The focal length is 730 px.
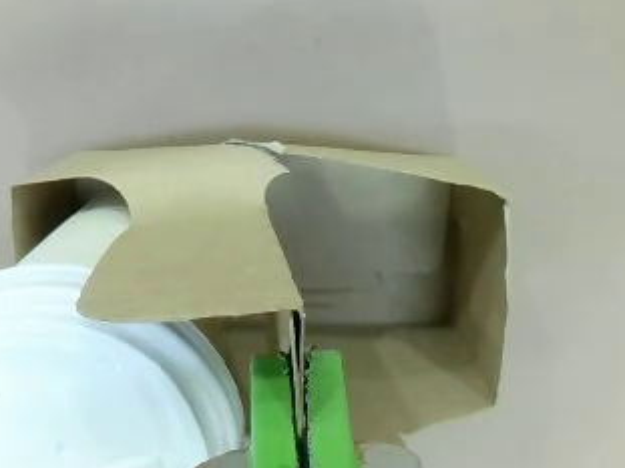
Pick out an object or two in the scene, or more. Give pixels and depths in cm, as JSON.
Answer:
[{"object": "carrier", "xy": [469, 278], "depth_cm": 33.0}]

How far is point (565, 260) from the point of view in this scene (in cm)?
34.7

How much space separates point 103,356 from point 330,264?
18.7 centimetres

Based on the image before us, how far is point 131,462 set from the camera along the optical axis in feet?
0.559

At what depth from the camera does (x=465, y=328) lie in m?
0.337

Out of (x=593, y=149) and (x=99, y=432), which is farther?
(x=593, y=149)

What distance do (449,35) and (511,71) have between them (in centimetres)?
3.4

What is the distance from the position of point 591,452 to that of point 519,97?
0.200 metres

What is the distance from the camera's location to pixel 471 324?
331 millimetres

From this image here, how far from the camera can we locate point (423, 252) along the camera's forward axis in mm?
342

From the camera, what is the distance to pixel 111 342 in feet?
0.535

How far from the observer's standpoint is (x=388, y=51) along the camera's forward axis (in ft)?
1.048

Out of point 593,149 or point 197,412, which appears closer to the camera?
point 197,412

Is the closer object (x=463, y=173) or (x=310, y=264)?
(x=463, y=173)

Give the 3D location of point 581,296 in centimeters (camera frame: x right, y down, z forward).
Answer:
(13.7, 3.1, 35.2)

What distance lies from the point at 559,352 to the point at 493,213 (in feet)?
0.339

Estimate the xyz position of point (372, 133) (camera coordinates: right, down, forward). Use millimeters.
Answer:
(28, -45, 328)

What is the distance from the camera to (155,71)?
316 millimetres
